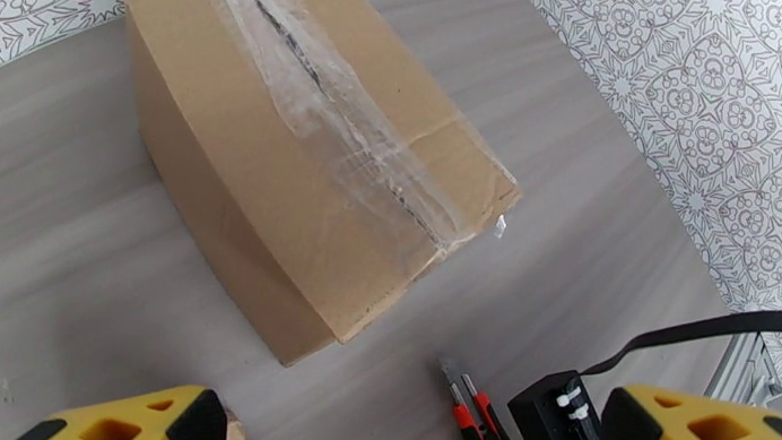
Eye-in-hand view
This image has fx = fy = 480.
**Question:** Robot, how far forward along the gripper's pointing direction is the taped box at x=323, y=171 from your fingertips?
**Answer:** 13.9 centimetres.

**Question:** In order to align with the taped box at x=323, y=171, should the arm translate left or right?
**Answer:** Left.

